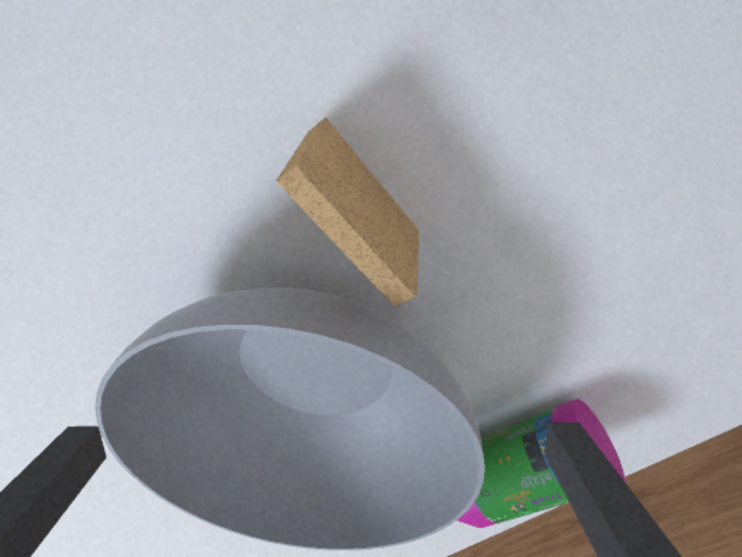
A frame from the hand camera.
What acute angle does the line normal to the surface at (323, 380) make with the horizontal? 90 degrees
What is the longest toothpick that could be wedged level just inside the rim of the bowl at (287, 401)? 199 mm
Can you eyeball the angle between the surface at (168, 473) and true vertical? 9 degrees
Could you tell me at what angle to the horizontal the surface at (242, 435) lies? 42 degrees
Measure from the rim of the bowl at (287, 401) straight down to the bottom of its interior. 69 mm
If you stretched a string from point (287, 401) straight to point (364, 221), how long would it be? 186 mm
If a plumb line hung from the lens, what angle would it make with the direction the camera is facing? 37 degrees
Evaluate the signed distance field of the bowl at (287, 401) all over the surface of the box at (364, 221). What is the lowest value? 11 mm
